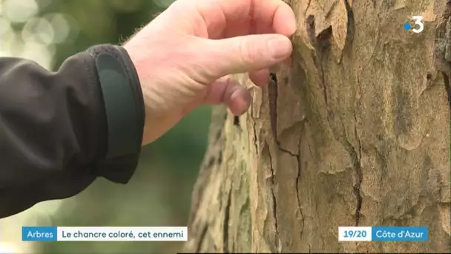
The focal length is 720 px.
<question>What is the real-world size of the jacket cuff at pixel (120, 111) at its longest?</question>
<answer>about 10.8cm</answer>
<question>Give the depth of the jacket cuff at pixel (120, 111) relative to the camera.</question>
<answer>about 56.2cm</answer>
